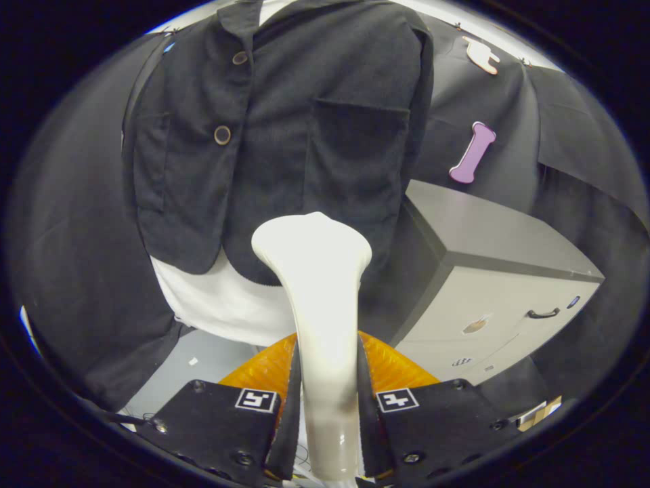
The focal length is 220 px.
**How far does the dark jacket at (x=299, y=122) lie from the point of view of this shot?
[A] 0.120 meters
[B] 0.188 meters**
B

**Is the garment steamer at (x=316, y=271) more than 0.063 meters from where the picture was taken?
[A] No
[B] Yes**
B

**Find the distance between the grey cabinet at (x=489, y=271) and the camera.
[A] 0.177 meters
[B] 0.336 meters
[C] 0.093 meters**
A

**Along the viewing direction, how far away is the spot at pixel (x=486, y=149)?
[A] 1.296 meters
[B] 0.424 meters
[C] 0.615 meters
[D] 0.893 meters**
C

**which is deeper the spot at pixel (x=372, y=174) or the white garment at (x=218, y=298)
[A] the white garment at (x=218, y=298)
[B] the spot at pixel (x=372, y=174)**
A

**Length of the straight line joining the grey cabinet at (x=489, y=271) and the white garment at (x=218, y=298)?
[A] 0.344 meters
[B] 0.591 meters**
A

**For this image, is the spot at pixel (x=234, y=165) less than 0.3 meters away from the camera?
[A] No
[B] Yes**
B

